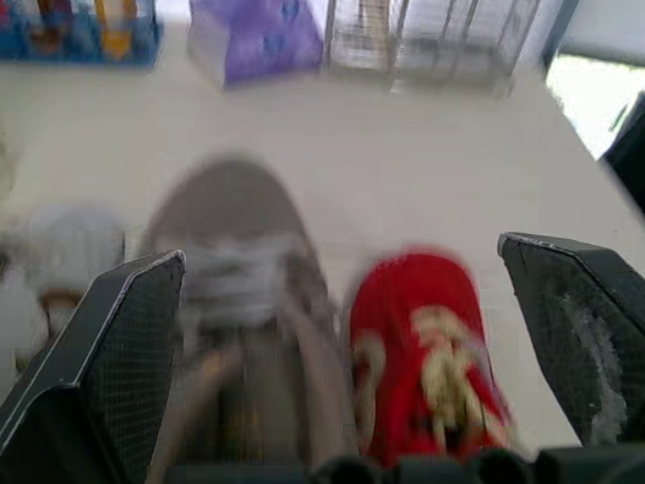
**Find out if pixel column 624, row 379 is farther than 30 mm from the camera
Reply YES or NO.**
YES

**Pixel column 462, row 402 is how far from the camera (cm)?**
18.5 cm

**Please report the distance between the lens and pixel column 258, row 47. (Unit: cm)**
46.0 cm

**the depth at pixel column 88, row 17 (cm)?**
45.5 cm

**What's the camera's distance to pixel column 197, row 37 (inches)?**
18.5 in

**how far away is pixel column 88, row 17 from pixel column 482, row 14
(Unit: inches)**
15.0 in

